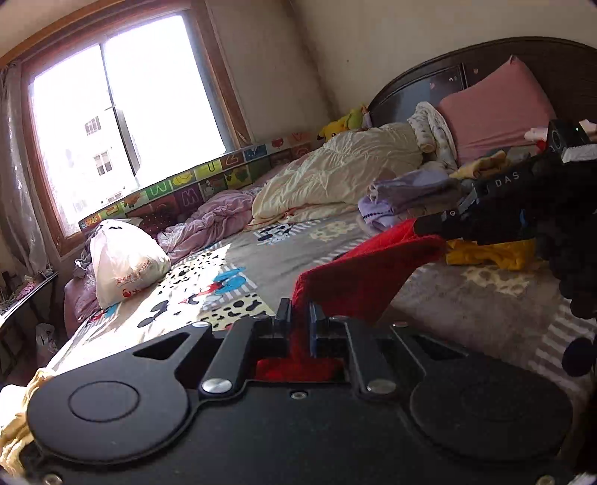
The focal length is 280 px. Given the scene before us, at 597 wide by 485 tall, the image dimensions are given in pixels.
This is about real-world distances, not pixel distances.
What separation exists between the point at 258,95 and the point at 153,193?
100.1 cm

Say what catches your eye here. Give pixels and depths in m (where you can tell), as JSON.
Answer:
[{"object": "white plastic bag", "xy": [123, 257], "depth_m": 1.023}, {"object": "red knitted garment", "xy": [368, 276]}, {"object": "cream quilt", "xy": [336, 175], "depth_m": 1.076}, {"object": "pink pillow", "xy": [493, 112], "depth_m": 0.826}, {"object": "lilac blanket", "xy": [216, 220], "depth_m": 1.404}, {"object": "yellow garment", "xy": [489, 254], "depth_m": 0.429}]

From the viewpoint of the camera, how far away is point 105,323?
0.780 metres

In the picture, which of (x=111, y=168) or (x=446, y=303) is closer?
(x=446, y=303)

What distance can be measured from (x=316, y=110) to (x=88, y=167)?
68.57 inches

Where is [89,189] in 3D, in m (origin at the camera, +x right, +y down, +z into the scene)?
(-1.428, -0.343, 1.463)

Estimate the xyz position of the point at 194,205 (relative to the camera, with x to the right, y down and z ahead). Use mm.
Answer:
(-692, -226, 1719)

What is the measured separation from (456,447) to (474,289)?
451mm

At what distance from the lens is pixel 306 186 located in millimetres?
1165

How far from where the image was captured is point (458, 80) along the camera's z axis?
991mm

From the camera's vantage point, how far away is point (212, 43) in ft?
5.162

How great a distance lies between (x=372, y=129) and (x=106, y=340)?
4.508ft

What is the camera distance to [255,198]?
4.435ft

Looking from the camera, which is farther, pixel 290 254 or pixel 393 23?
pixel 393 23

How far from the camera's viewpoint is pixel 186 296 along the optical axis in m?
0.793

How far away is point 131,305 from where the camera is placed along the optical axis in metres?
0.872

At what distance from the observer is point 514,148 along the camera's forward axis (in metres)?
0.749

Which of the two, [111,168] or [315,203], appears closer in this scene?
[315,203]
